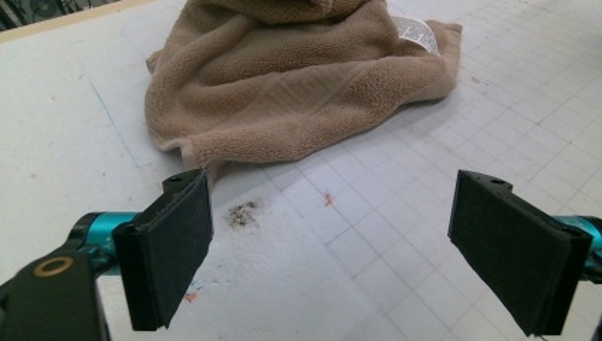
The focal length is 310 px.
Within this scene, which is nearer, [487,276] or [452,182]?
[487,276]

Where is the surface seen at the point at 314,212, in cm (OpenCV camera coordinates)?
(0.8, 2.6, 19.4)

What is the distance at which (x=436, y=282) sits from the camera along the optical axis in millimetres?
167

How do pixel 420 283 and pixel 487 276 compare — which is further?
pixel 420 283

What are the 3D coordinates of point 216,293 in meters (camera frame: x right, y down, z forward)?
(-0.045, 0.065, 0.164)

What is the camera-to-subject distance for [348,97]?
0.751 ft

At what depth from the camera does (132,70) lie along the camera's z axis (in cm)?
29.1

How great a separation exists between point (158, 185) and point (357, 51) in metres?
0.177

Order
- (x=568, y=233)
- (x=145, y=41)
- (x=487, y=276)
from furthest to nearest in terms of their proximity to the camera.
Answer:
(x=145, y=41)
(x=487, y=276)
(x=568, y=233)

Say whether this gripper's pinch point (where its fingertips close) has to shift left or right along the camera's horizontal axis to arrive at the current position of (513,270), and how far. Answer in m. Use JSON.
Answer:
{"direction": "right", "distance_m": 0.043}

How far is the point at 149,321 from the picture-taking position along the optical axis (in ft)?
0.228

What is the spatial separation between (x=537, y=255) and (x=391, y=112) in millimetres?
180

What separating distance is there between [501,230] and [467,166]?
0.505ft

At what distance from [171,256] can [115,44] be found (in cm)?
33.1

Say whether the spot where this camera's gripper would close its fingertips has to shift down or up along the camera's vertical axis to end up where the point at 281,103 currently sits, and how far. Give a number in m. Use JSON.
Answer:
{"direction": "up", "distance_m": 0.059}

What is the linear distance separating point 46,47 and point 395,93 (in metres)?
0.353

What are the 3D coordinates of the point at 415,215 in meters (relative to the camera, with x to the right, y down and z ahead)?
(0.071, 0.028, 0.192)

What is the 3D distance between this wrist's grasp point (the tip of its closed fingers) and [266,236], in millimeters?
83

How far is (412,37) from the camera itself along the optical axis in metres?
0.272

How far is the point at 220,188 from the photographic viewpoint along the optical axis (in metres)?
0.205

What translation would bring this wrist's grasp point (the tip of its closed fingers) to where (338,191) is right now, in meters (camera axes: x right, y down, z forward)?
(0.015, 0.006, 0.091)

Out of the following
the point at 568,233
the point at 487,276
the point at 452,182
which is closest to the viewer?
the point at 568,233

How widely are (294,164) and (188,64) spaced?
4.33 inches

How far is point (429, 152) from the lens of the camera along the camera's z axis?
22.4 cm

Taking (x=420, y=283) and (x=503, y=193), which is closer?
(x=503, y=193)

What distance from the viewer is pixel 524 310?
2.82 inches

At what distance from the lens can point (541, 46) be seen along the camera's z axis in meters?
0.315
